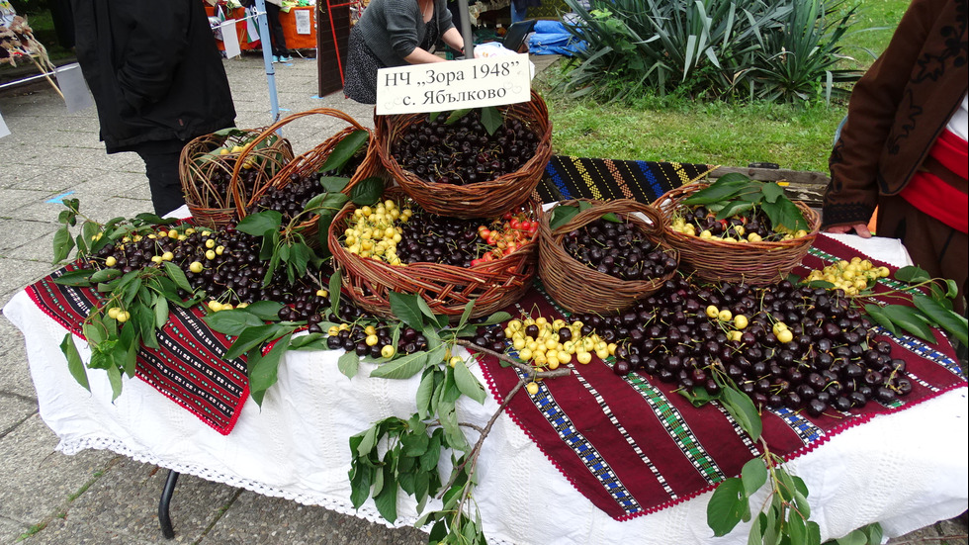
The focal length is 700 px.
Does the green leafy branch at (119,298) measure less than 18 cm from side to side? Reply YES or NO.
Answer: NO
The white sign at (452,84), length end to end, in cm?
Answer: 26 cm
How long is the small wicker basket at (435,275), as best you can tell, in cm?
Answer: 32 cm
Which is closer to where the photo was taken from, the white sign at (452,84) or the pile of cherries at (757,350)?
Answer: The pile of cherries
